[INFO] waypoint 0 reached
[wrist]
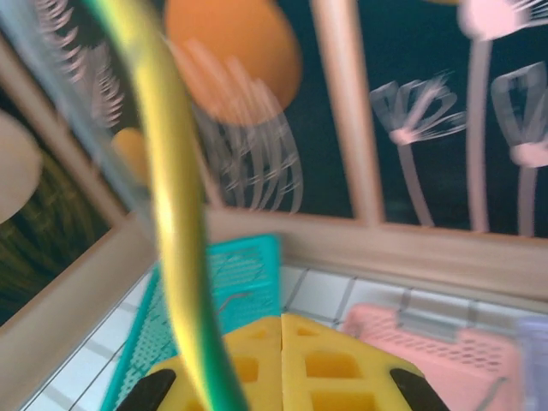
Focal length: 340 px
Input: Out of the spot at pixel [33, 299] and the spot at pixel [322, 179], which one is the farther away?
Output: The spot at pixel [33, 299].
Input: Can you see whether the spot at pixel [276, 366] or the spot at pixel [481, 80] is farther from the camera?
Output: The spot at pixel [481, 80].
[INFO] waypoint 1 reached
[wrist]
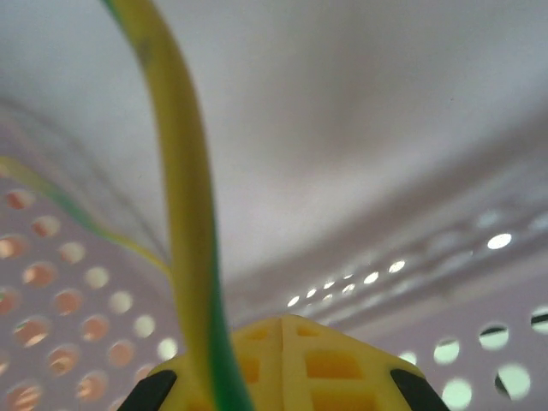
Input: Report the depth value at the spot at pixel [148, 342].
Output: About 14.1 centimetres.
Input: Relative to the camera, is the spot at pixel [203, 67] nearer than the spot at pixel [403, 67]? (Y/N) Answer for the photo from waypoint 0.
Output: N.
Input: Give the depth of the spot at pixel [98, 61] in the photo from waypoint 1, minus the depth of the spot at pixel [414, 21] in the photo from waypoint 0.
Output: -24.4 centimetres.
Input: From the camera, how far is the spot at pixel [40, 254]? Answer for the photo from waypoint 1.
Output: About 12.8 centimetres.
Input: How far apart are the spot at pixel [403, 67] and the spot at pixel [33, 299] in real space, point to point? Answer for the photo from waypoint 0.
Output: About 81.6 centimetres.
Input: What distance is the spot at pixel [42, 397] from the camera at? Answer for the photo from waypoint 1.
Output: About 10.8 centimetres.
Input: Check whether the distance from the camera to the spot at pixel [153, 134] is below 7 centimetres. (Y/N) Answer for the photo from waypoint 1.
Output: N.
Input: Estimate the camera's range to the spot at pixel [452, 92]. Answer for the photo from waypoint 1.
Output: About 9.6 centimetres.
